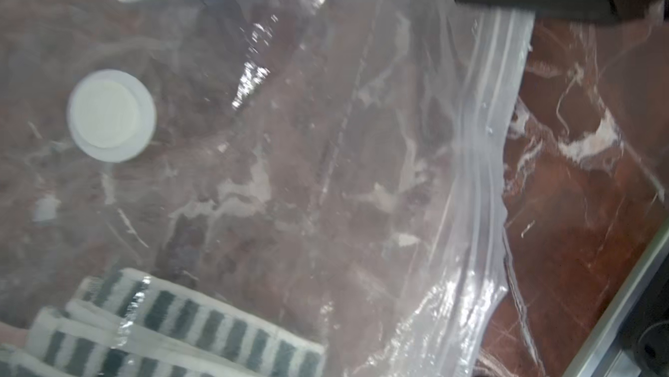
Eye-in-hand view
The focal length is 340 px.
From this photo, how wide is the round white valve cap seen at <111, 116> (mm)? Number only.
60
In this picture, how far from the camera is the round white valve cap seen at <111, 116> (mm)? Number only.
237
